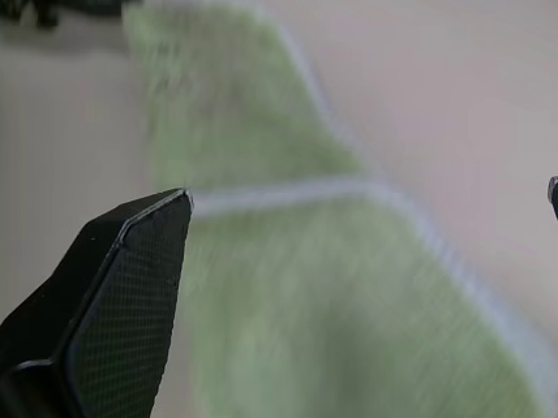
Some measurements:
<question>As seen in the photo, which lies farther from the camera: the spot at pixel (111, 332) or the spot at pixel (104, 12)?</question>
<answer>spot at pixel (104, 12)</answer>
<question>As seen in the photo, which lies farther from the camera: the spot at pixel (291, 267) or the spot at pixel (120, 334)?</question>
<answer>spot at pixel (291, 267)</answer>
<question>As seen in the photo, which lies farther from the camera: the spot at pixel (258, 112) or the spot at pixel (154, 24)?</question>
<answer>spot at pixel (154, 24)</answer>
<question>depth of the spot at pixel (430, 297)
Answer in centimeters.</question>
<answer>22.1</answer>
